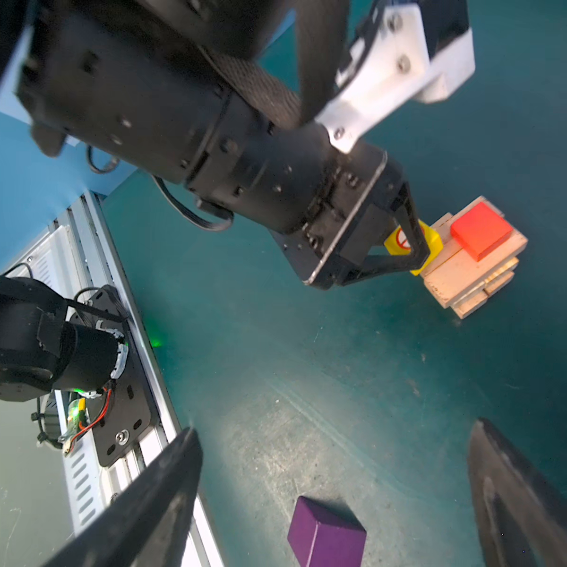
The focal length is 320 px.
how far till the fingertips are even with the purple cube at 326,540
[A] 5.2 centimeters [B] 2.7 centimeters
[A] 5.2 centimeters
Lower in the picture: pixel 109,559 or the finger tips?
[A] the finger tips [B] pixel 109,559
[B] pixel 109,559
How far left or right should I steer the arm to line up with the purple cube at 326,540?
0.5 centimeters to the right.
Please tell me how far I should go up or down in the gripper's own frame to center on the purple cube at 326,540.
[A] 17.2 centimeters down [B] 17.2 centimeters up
[A] 17.2 centimeters down
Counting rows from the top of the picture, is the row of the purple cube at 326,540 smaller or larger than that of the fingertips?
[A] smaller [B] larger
[B] larger
